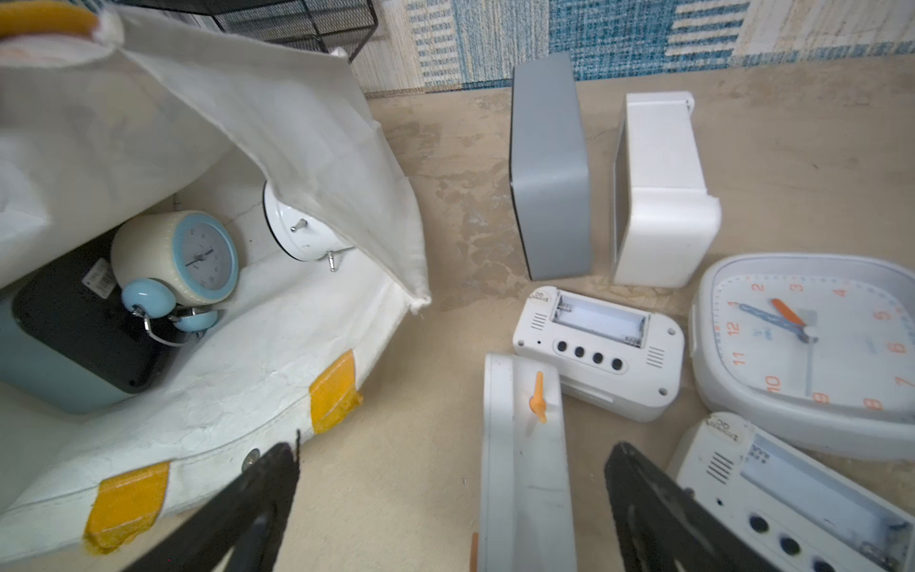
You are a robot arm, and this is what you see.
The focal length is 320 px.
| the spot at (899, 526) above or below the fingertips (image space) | Below |
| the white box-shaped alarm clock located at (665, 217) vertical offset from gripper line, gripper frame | Up 1.5 inches |
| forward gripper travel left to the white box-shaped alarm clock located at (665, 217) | 4.7 inches |
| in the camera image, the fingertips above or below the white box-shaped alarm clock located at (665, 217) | Below |
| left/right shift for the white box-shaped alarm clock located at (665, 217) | Right 4.7 inches |
